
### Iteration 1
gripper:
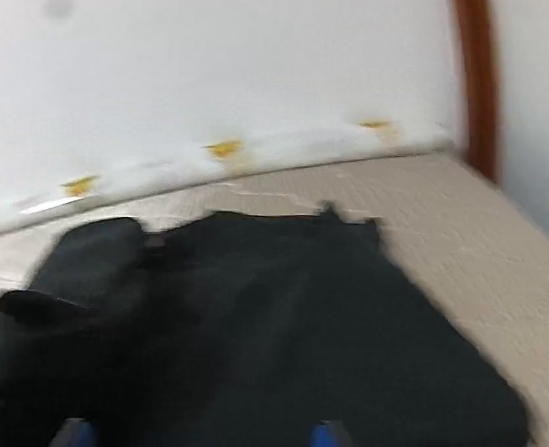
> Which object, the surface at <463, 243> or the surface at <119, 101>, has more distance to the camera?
the surface at <119, 101>

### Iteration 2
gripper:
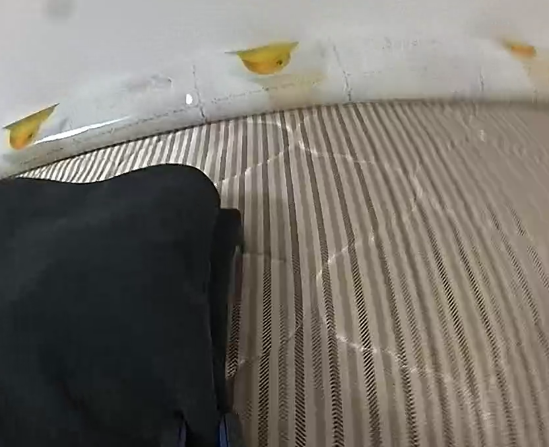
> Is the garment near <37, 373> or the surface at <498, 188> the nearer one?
the garment near <37, 373>
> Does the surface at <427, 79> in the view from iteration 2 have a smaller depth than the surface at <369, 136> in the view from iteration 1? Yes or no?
yes
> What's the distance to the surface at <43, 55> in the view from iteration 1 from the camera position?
around 56.6 cm
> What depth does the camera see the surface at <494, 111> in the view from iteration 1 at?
around 62.9 cm
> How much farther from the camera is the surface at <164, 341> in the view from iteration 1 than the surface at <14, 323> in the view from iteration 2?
16.0 cm
